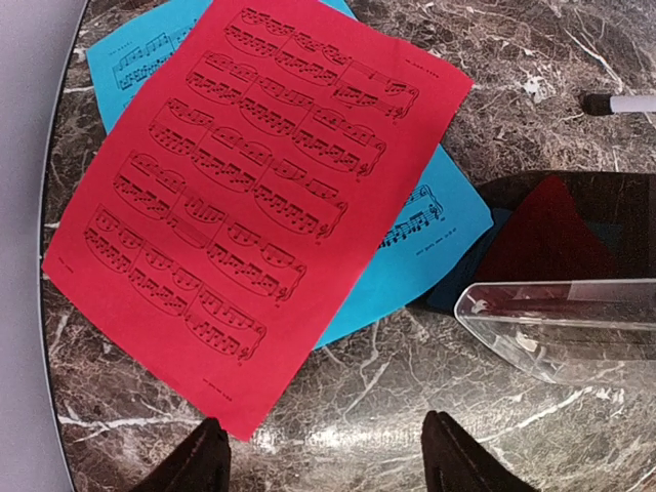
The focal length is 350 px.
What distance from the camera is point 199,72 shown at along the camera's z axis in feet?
0.744

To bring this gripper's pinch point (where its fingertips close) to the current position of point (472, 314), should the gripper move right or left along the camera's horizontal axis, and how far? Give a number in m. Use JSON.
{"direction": "right", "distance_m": 0.067}

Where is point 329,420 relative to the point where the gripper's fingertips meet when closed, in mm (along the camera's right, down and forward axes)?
(4, 61, 123)

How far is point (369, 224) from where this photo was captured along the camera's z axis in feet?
0.710

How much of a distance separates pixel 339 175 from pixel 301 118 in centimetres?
4.8

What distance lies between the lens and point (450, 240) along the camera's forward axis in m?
0.211

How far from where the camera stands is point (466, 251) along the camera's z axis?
0.209m

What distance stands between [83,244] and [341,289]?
0.623 feet

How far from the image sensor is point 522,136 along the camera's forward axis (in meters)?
0.225

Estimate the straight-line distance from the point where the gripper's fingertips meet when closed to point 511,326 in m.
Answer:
0.088

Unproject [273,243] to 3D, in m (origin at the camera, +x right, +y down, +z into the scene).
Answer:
(-0.029, -0.002, 0.219)

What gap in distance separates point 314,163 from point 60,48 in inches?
10.91

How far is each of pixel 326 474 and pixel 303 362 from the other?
87 mm

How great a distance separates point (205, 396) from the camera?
214 millimetres

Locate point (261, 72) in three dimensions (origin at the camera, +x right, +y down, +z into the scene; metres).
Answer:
(-0.041, -0.124, 0.226)

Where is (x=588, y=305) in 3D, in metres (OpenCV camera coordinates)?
(0.083, 0.018, 0.086)

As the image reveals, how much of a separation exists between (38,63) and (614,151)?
52.4cm

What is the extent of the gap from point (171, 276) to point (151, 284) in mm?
17

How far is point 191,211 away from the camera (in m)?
0.222

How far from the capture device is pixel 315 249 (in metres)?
0.218

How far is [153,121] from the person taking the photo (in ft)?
0.736

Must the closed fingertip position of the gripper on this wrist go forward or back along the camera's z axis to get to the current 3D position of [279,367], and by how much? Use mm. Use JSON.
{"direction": "forward", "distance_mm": 121}
